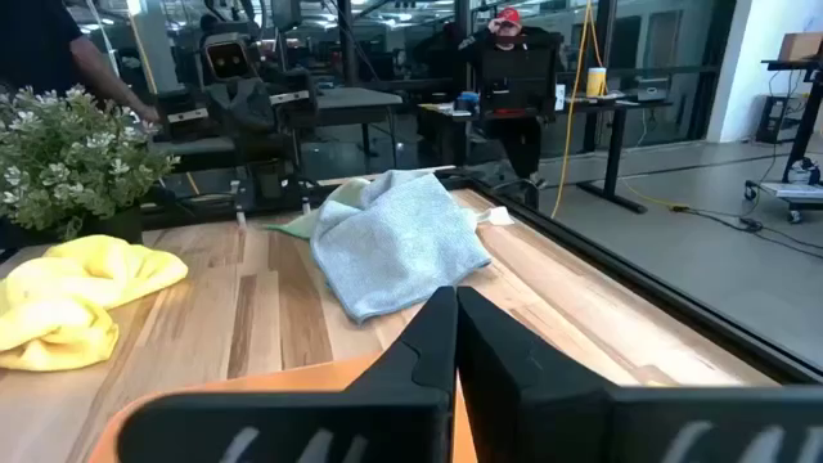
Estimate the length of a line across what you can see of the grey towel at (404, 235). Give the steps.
Actual size: about 18.3 cm
Edge pixels: (325, 274), (461, 209)
Size in pixels = sqrt((461 - 325)^2 + (274 - 209)^2) = 151 px
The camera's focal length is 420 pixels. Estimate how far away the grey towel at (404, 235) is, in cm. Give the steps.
Distance = focal length * actual size / size in pixels = 420 * 18.3 / 151 = 50.9 cm
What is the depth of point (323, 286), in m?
0.495
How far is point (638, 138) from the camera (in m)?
4.230
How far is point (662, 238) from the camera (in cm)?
260.0
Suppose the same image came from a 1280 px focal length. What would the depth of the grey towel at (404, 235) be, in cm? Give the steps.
Distance = focal length * actual size / size in pixels = 1280 * 18.3 / 151 = 155.1 cm
